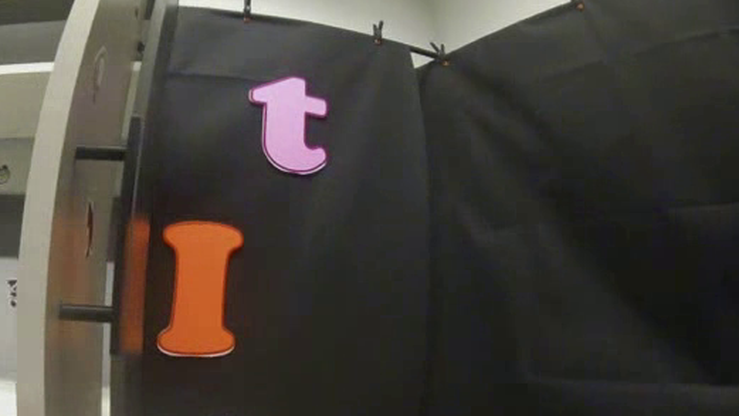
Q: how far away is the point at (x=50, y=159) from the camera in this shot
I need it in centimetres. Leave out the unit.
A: 18.2
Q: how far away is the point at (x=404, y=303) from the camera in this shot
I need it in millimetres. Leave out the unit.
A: 1110
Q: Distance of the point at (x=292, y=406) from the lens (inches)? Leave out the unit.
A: 36.5
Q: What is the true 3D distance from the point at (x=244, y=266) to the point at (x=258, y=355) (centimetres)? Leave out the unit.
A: 22.9
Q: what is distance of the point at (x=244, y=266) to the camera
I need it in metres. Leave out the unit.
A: 0.957
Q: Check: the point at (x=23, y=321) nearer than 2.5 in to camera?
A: no
